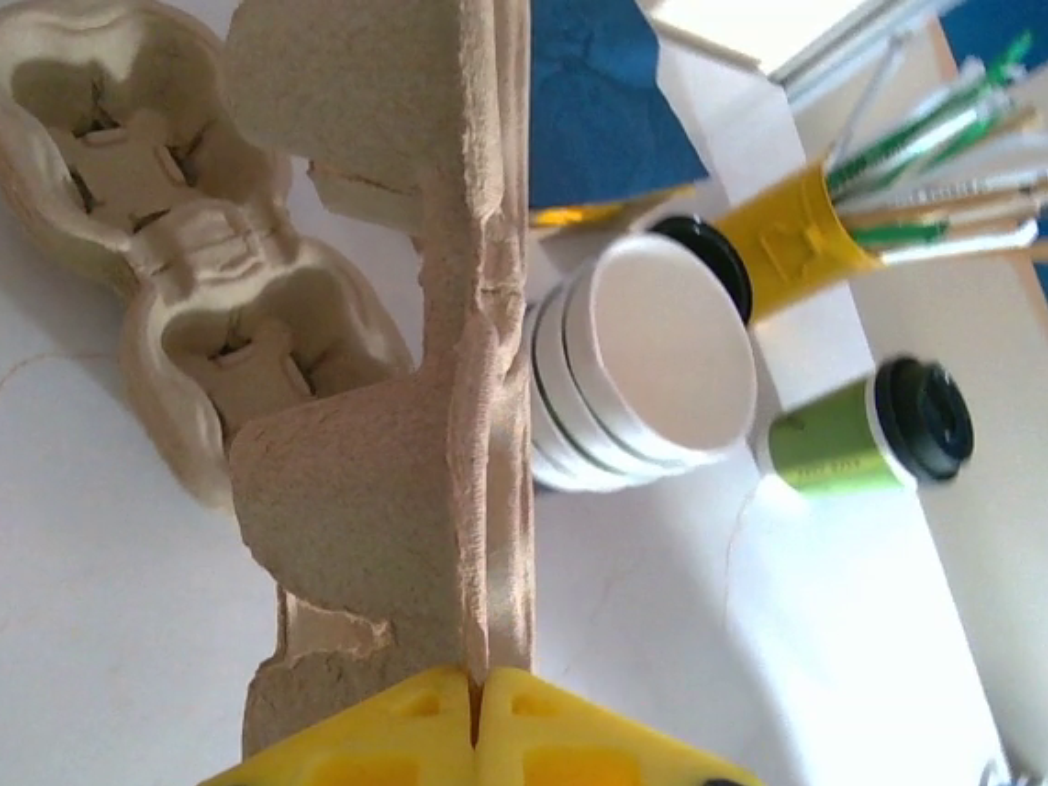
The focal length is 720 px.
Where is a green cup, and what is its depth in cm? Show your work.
Position in the image: (891, 430)
Edges: (860, 378), (869, 488)
Span in the image = √((869 - 860)² + (488 - 378)²) = 110 px
Actual span ≈ 7.4 cm
Distance = focal length × actual span / span in the image = 720 × 7.4 / 110 = 48.4 cm
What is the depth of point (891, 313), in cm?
72.6
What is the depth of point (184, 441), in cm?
25.2
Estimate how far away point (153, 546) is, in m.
0.299
